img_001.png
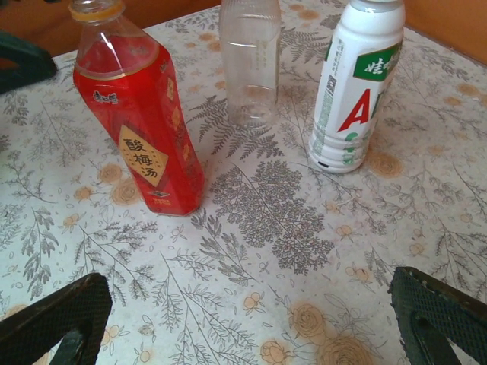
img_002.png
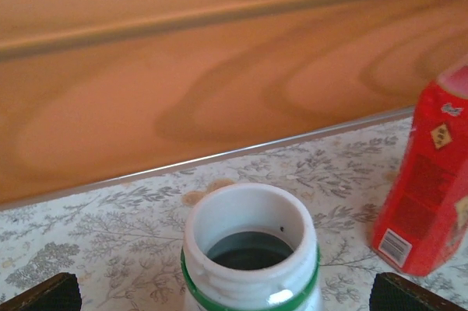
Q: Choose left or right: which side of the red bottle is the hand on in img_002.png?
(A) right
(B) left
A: B
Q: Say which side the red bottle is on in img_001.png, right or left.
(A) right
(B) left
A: B
